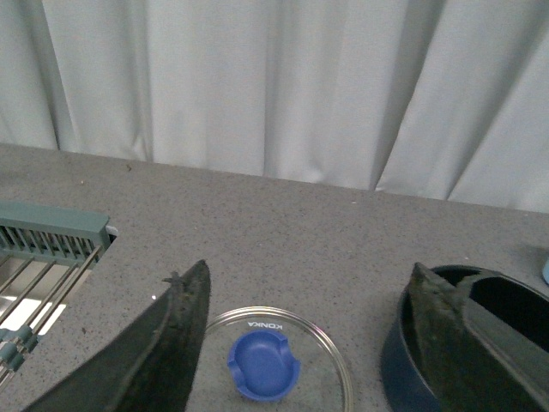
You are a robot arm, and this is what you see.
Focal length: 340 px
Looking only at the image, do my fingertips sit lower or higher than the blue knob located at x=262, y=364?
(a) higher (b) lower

a

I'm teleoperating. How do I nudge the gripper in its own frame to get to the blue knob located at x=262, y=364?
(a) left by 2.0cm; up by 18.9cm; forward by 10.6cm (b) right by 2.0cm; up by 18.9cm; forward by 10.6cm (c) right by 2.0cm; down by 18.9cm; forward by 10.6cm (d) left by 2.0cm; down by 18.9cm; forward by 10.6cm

d

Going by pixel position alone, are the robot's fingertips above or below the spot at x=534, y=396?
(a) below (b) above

b

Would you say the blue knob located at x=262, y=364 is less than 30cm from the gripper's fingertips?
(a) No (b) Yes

b

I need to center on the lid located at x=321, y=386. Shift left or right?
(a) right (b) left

a

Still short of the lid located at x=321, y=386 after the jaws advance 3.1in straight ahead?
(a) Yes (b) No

a

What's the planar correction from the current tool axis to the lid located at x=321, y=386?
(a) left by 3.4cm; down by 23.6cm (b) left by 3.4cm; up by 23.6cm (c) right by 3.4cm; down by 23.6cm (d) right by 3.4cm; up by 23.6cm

c

